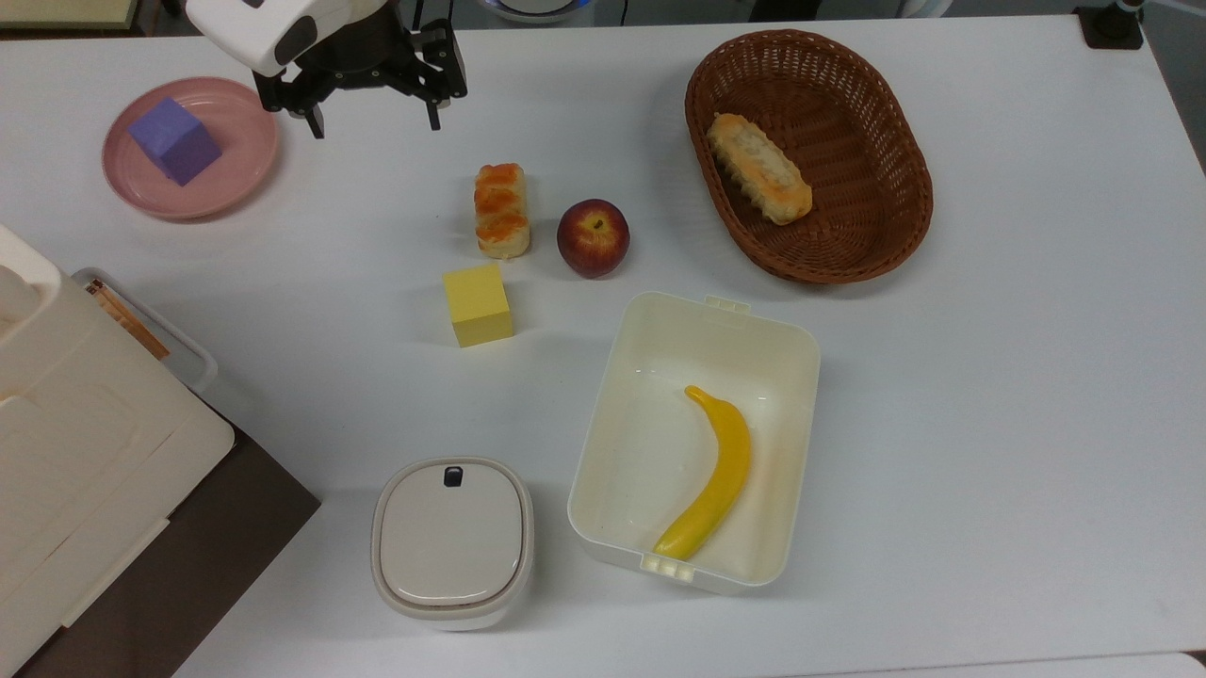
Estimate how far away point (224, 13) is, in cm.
47.9
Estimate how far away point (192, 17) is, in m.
0.486
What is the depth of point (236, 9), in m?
0.479
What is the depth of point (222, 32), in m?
0.479
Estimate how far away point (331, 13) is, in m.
0.497
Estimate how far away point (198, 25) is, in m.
0.487
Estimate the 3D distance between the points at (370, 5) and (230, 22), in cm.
8.2
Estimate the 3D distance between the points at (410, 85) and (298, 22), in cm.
14.1
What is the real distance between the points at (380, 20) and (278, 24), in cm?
8.2
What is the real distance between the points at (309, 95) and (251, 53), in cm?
13.9
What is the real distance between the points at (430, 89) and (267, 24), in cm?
17.3
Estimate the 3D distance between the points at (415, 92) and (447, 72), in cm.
3.0
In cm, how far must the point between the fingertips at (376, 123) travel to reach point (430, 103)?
6.2
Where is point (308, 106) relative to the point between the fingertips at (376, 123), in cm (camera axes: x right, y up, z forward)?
-3.7, -0.1, -5.3
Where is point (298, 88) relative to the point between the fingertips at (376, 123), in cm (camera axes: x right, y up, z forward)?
-4.6, 1.4, -5.1
